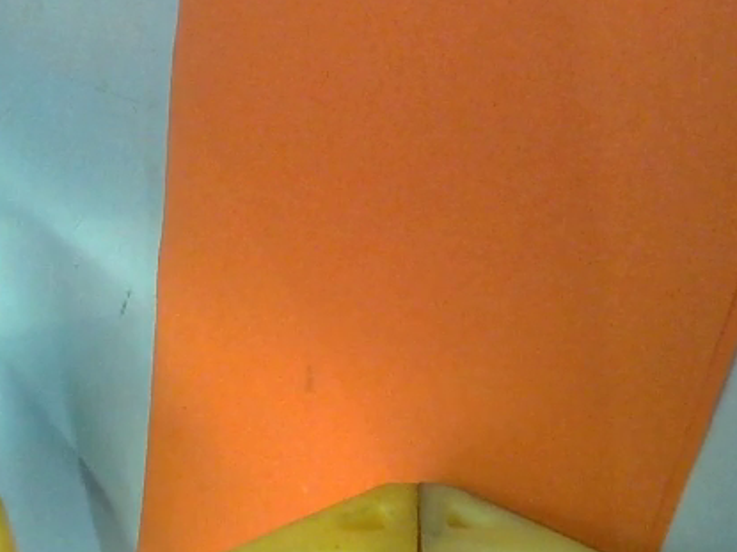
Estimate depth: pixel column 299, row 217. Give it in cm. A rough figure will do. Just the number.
11
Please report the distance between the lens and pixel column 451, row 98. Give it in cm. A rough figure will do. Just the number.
9
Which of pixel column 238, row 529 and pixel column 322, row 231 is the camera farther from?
pixel column 238, row 529
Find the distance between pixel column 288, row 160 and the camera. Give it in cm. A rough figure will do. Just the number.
11
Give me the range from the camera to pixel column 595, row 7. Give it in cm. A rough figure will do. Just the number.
7
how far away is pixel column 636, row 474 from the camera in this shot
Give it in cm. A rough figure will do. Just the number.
7
